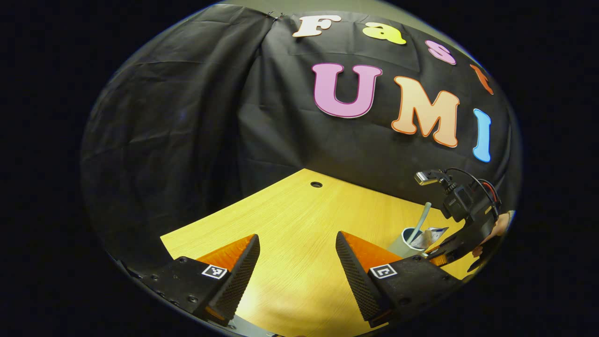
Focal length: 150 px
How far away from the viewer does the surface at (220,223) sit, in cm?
About 34.8 centimeters.
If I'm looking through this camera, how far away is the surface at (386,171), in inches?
About 23.7 inches.
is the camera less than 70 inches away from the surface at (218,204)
Yes.
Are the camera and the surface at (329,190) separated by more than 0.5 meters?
Yes.
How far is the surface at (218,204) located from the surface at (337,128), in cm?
About 81.7 centimeters.
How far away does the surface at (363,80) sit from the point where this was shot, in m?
About 0.485 meters.
